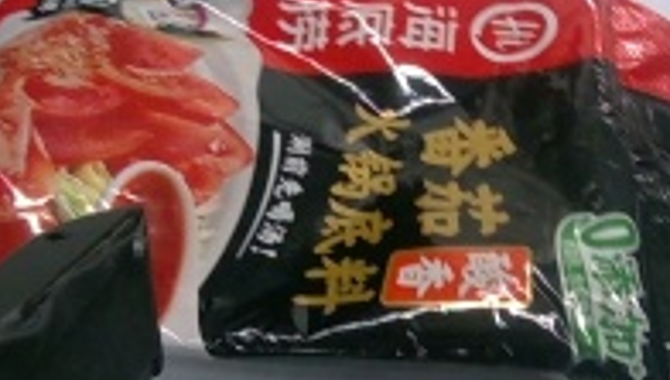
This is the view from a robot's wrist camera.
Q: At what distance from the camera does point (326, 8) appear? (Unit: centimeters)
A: 24.0
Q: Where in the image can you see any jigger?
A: Jigger not visible
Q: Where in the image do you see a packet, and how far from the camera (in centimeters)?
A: (282, 176), 19.8 centimeters
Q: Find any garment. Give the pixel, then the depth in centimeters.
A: Not in view
